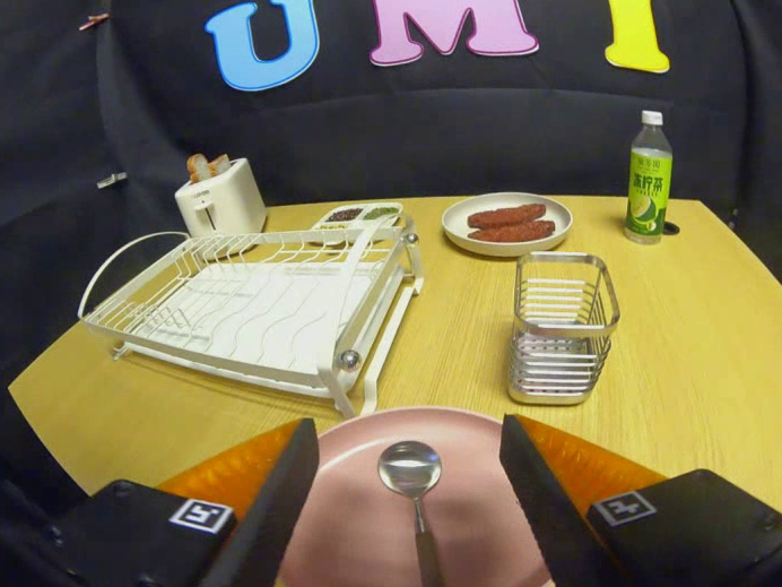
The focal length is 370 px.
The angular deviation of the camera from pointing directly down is 53°.
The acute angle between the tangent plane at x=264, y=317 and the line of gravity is 89°.
